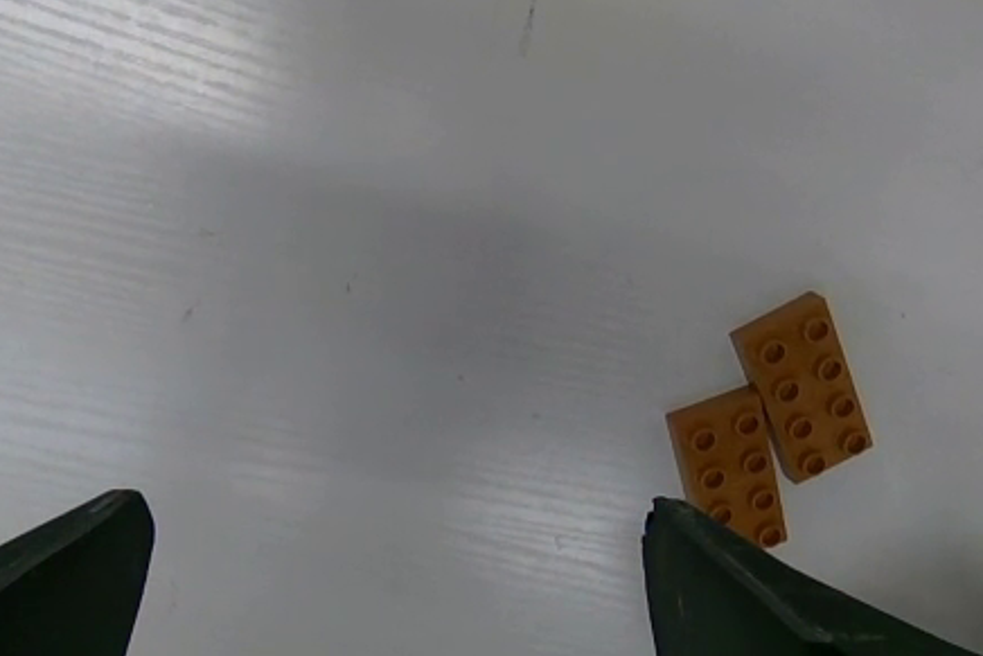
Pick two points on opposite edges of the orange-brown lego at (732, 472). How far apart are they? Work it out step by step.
Actual span ~ 3.2 cm
Edges: (684, 482), (773, 464)
Span in the image = sqrt((773 - 684)**2 + (482 - 464)**2) = 91 px
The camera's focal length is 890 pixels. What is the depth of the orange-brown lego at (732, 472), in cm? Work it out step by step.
Distance from the camera = focal length * actual span / span in the image = 890 * 3.2 / 91 = 31.3 cm
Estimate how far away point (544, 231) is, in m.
0.283
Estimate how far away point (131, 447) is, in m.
0.295
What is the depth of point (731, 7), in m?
0.263
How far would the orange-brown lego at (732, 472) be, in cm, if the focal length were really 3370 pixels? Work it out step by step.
Distance from the camera = focal length * actual span / span in the image = 3370 * 3.2 / 91 = 118.5 cm
